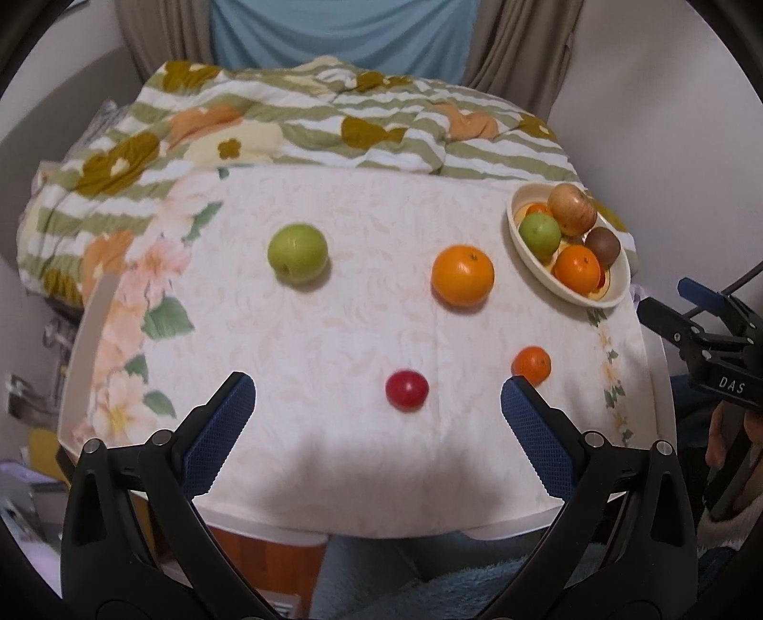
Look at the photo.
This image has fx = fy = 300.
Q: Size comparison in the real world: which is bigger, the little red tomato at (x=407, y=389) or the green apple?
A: the green apple
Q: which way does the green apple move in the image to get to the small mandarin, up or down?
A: down
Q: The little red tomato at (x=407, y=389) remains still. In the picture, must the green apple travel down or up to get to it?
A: down
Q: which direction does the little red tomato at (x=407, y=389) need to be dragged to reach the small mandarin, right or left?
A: right
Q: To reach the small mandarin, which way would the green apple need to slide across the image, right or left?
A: right
